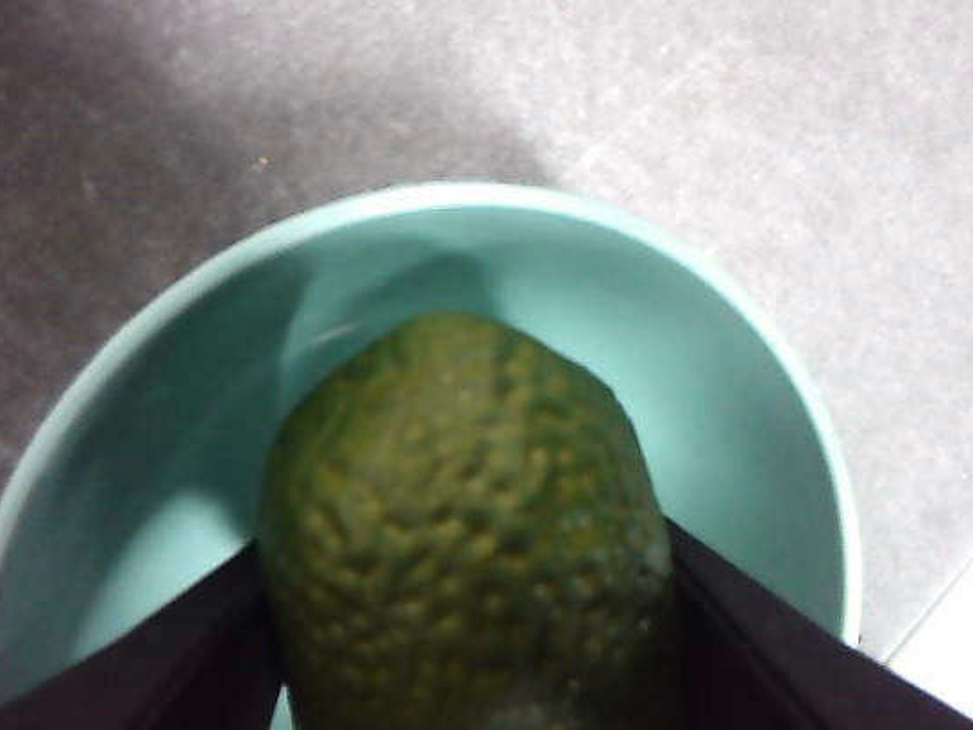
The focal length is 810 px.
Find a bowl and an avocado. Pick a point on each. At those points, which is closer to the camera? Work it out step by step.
Bowl: at (133, 487), depth ~ 11.8 cm
Avocado: at (467, 559), depth ~ 7.6 cm
Depths: 7.6 < 11.8
Answer: avocado
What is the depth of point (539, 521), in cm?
7.8
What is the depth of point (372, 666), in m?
0.078
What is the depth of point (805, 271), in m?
0.187
